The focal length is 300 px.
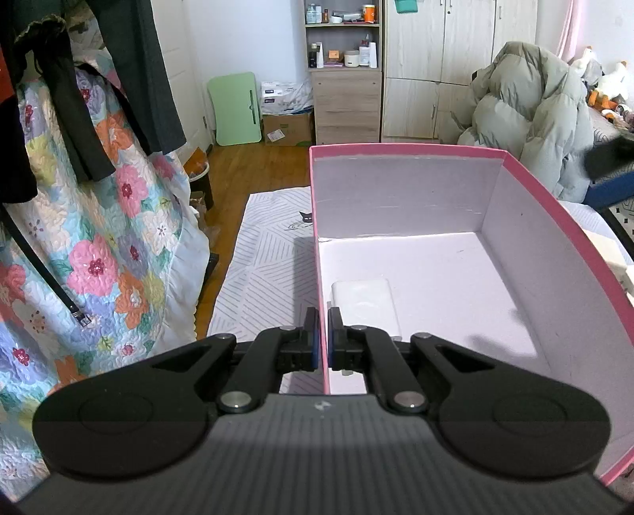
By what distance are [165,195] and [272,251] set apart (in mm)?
792

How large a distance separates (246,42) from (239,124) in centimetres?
66.2

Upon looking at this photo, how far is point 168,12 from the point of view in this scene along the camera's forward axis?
3.971 feet

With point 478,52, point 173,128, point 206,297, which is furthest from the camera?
point 478,52

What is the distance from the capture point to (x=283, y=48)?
5.662 feet

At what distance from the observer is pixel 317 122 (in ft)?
6.103

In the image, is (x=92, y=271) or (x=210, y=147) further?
(x=210, y=147)

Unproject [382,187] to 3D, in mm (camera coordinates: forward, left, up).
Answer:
(272, -59, 55)

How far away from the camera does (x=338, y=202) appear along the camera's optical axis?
0.283 metres

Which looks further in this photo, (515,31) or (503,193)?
(515,31)

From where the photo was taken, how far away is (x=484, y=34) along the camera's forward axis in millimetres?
1299

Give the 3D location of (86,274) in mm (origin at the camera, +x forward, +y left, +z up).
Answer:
(524, 541, -69)

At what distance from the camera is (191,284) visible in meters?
1.024

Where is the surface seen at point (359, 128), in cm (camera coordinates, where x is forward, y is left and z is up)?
(187.1, -26.8, 78.5)

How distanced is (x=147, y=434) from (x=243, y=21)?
2.254 meters

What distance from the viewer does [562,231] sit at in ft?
0.580

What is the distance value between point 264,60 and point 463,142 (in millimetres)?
1540

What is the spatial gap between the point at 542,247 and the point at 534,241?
1.3cm

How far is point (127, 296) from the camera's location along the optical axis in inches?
25.76

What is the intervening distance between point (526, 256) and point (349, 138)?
6.095 ft

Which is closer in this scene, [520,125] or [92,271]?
[92,271]

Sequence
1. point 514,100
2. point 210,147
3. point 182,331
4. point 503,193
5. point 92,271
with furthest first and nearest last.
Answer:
point 210,147 > point 182,331 > point 514,100 > point 92,271 > point 503,193

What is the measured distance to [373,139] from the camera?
75.60 inches
